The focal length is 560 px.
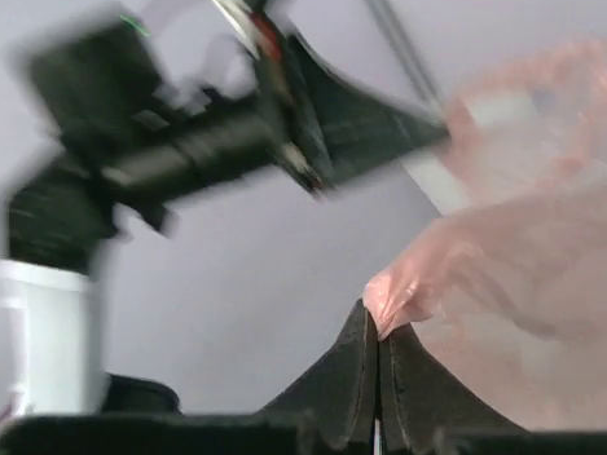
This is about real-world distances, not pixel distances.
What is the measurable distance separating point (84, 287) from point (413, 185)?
791 millimetres

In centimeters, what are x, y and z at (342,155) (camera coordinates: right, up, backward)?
(2.5, 4.4, -34.9)

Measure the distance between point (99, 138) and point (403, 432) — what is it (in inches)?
12.85

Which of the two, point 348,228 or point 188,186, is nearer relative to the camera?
point 188,186

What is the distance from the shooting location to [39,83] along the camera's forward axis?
0.340 meters

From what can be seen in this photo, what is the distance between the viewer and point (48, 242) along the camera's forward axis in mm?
379

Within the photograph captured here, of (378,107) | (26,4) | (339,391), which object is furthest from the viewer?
(26,4)

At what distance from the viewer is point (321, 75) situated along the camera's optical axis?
1.160 ft

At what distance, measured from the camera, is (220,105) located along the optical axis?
1.168 feet

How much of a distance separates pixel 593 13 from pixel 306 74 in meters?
0.544

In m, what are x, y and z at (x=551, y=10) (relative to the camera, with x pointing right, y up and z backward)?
(0.345, 0.302, -0.743)

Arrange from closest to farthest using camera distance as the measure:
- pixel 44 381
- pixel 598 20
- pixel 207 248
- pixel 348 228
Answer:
pixel 44 381
pixel 598 20
pixel 207 248
pixel 348 228

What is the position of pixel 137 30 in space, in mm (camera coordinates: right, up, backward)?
(-95, 116, -349)

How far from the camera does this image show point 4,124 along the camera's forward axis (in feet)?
2.599

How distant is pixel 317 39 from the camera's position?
964 mm

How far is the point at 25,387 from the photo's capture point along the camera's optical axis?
0.451m

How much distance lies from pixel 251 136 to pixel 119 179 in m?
0.086

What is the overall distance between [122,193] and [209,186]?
0.052 metres

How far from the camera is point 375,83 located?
1030 mm

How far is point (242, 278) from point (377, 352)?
851mm

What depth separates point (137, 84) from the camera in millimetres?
348

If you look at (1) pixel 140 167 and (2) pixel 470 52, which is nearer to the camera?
(1) pixel 140 167

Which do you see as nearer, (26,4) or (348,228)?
(26,4)
